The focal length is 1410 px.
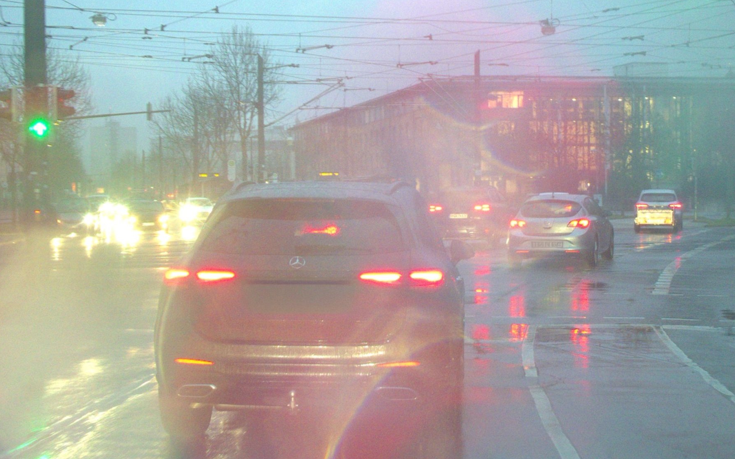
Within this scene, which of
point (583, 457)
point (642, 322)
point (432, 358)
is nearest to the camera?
point (432, 358)

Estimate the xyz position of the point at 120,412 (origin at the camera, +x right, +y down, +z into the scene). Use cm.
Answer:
(-133, 98, 762)

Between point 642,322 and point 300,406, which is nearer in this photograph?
point 300,406

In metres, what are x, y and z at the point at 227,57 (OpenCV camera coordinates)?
(-0.76, -0.93, 7.65)

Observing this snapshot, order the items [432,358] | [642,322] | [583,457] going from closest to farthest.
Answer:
[432,358] < [583,457] < [642,322]

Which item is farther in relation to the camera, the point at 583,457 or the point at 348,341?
the point at 583,457

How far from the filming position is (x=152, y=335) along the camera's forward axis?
7830 mm

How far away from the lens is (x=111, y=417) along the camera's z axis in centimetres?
764

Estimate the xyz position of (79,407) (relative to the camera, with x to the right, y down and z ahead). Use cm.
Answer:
(-157, 96, 770)

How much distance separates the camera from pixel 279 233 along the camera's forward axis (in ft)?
25.3

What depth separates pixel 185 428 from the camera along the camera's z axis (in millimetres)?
7631

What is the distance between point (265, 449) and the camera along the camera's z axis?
7.67 m

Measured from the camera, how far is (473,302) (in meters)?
7.64

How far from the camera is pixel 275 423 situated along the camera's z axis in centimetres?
764

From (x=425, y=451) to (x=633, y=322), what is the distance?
10493mm

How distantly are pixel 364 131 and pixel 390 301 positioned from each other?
0.94 metres

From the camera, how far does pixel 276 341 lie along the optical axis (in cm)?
769

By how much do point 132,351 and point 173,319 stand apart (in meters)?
0.28

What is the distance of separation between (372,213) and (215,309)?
1000 mm

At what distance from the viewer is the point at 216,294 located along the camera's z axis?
7683 millimetres

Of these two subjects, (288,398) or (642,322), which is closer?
(288,398)

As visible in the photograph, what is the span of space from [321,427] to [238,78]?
6.34 feet

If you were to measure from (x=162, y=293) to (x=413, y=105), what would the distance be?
1.75m
